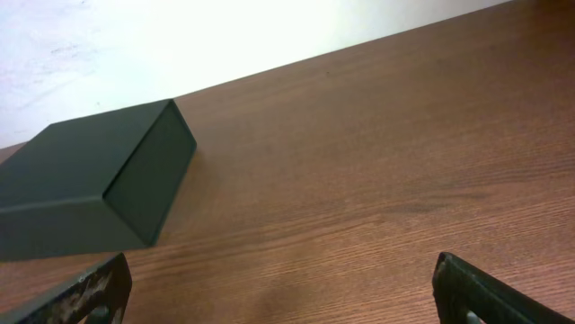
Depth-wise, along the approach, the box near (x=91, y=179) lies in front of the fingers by 176 millimetres.
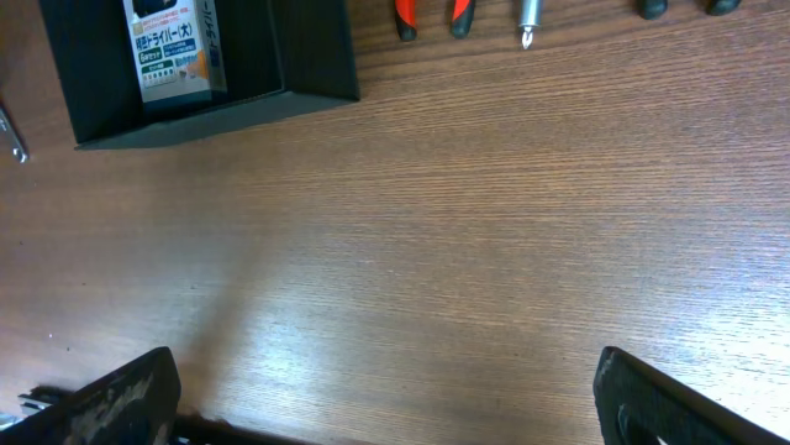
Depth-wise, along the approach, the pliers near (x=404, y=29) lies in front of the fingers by 213 millimetres.
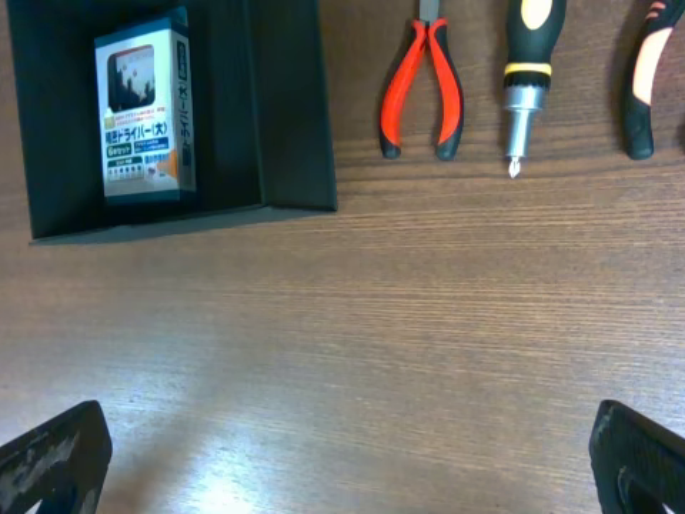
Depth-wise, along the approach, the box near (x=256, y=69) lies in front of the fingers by 192 millimetres.
